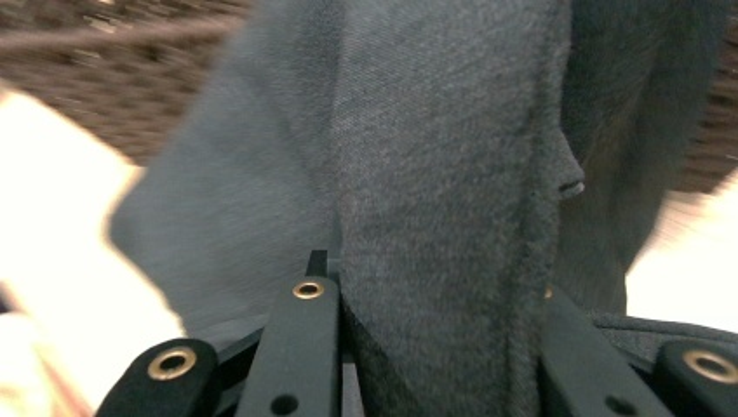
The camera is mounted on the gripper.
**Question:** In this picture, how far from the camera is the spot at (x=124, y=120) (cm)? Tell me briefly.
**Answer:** The camera is 24.2 centimetres from the spot at (x=124, y=120).

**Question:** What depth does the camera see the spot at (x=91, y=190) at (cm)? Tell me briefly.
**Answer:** I'd estimate 31.1 centimetres.

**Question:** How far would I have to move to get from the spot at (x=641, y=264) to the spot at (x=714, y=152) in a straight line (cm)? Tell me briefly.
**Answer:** Estimated: 6.0 centimetres.

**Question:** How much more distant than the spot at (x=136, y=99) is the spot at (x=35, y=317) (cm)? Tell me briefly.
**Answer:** 6.1 centimetres.

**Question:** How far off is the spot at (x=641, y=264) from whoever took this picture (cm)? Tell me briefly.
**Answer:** Roughly 18.8 centimetres from the viewpoint.

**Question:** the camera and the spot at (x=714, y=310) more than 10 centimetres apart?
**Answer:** yes

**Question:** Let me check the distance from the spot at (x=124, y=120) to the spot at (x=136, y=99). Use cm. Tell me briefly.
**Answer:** My estimate is 3.5 centimetres.

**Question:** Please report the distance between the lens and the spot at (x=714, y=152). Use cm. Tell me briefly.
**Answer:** About 16.5 centimetres from the camera.

